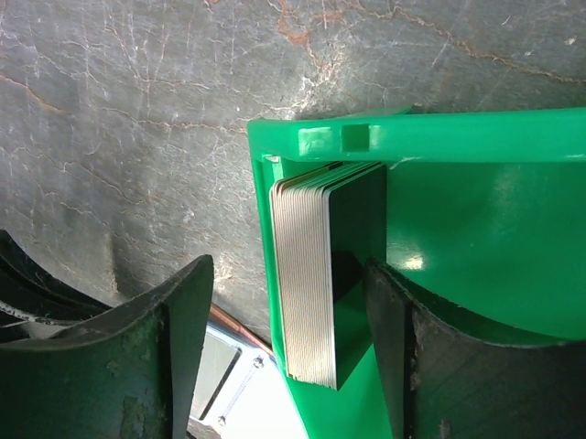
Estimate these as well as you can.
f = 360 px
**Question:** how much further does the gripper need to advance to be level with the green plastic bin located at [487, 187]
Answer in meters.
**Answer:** The green plastic bin located at [487, 187]: 0.023 meters.

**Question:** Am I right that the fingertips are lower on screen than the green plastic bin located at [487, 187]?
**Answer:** Yes.

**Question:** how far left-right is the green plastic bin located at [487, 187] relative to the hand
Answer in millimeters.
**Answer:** Best guess: 84 millimeters right.

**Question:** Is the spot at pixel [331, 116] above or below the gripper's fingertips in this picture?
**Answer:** The spot at pixel [331, 116] appears above the gripper's fingertips in the picture.

